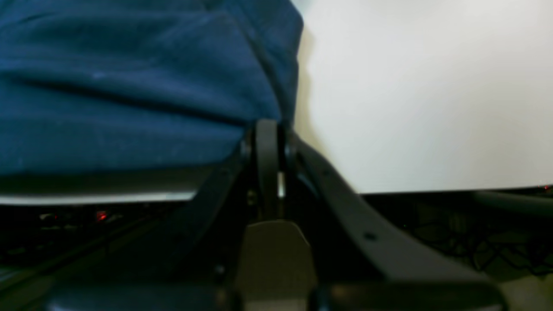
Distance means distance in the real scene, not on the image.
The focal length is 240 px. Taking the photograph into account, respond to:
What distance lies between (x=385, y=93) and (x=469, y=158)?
7.0cm

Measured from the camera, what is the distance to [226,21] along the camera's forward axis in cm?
12.6

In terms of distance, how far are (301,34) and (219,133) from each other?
3.15 inches

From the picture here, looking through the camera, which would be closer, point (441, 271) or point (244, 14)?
point (441, 271)

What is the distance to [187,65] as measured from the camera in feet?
0.408

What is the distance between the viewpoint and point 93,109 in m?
0.120

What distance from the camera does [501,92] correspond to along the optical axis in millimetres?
156

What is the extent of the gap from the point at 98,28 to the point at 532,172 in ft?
0.906

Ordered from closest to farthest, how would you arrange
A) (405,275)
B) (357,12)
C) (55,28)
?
(405,275)
(55,28)
(357,12)

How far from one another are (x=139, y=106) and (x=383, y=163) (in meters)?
0.143

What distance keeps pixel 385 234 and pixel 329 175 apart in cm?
2.8

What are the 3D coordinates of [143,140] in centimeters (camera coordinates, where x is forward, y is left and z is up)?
(12.1, 6.8, 0.8)

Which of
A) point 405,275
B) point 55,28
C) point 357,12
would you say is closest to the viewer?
point 405,275

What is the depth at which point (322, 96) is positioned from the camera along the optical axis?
145 mm

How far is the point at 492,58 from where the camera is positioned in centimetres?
15.6

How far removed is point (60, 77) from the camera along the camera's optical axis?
11.7 cm

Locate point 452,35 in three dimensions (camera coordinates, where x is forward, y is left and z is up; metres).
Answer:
(0.155, -0.115, 0.080)

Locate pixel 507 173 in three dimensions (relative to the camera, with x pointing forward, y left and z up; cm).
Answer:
(15.3, -15.1, -1.2)

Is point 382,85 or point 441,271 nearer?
point 441,271

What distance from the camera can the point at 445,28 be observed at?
154 millimetres

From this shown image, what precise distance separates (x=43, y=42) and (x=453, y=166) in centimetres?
24.5

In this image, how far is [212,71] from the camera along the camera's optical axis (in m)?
0.124

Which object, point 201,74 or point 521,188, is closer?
point 201,74
